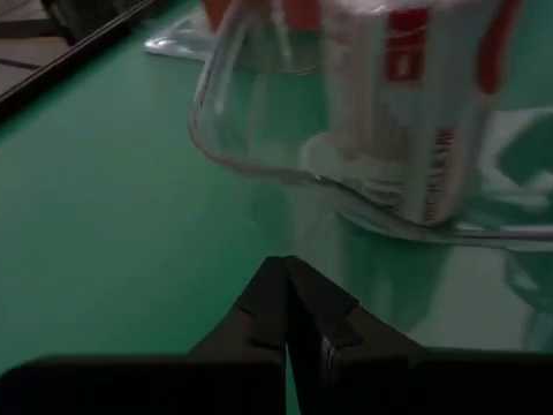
From the viewpoint of this photo, the tray wall at column 207, row 137 is 28 cm away.
The depth at the point at column 169, row 201 is 24 cm.
Of the point at column 269, row 180 and the point at column 136, row 322, the camera is farther from the point at column 269, row 180.
The camera is separated from the point at column 536, row 250 by 18 cm.
The point at column 544, row 219 sits 19 cm from the camera.
Between the point at column 445, row 264 and the point at column 122, row 219, the lens is nearest to the point at column 445, row 264.
